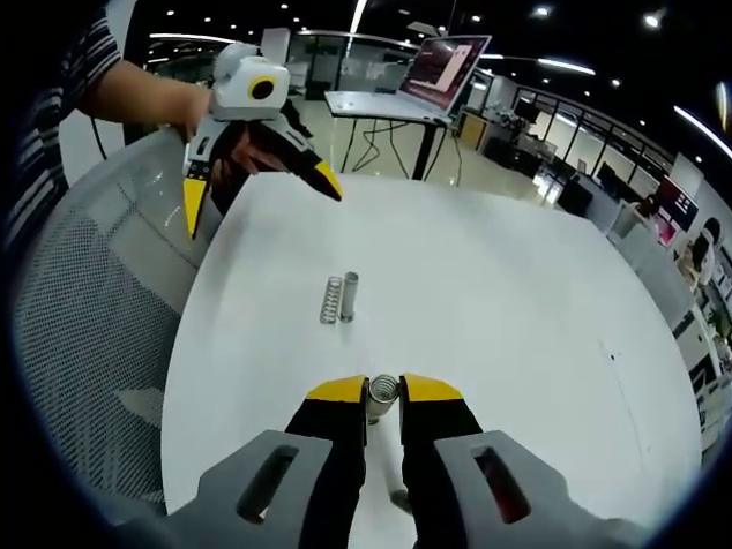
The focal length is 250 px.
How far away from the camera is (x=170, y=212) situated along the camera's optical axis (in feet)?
0.77

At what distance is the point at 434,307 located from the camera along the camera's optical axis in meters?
0.27

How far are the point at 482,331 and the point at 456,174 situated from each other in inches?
121.63

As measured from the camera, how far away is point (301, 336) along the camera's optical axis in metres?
0.22

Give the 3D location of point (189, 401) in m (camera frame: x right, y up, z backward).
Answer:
(-0.151, -0.109, -0.147)

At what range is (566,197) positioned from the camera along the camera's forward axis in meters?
2.95

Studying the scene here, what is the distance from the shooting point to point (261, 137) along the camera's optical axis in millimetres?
227

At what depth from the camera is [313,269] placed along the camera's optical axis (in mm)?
280

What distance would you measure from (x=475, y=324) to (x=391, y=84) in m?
5.10

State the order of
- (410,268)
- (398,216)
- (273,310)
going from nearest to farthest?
(273,310)
(410,268)
(398,216)

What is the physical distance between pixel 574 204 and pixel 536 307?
4240mm

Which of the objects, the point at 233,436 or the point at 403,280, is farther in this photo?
the point at 403,280

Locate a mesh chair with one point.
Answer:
(102, 345)

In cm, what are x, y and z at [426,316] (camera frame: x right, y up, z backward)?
(6.5, -4.5, -25.5)

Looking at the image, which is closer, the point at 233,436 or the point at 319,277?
the point at 233,436

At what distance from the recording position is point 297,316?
23.2cm

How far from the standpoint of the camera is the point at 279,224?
334 millimetres

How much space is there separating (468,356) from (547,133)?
5.66m
